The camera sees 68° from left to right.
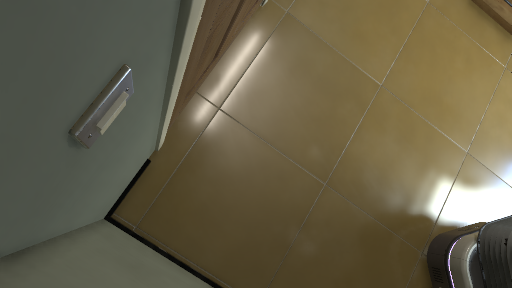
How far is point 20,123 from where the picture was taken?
0.245 metres

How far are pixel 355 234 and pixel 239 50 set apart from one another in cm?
100.8

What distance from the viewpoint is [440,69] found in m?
2.048

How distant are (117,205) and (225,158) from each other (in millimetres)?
476

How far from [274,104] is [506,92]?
1406 mm

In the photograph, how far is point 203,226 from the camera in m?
1.578

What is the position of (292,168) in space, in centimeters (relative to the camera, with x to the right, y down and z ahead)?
(16.6, 11.2, 172.6)

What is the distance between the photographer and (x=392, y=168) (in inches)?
73.74

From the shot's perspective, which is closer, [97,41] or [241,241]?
[97,41]

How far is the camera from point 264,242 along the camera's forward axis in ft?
5.378

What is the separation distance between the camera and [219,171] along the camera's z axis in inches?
64.19

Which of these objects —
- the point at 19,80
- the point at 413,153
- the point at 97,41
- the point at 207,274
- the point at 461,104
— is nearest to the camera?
the point at 19,80

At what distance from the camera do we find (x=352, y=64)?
6.227 ft

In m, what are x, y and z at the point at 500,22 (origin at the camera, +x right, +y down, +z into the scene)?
(1.422, -0.706, 2.202)

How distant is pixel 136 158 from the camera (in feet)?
3.603

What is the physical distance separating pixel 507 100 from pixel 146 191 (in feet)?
6.620

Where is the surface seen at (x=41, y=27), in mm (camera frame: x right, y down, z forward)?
(-110, -60, 195)

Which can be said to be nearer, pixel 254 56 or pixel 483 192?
pixel 254 56

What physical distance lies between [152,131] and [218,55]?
0.548 metres

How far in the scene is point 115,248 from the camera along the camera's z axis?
3.120ft

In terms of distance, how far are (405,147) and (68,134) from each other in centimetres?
181.5

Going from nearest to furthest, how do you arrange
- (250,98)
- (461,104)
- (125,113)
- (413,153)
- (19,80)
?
(19,80) < (125,113) < (250,98) < (413,153) < (461,104)

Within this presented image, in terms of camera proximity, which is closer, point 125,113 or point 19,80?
point 19,80
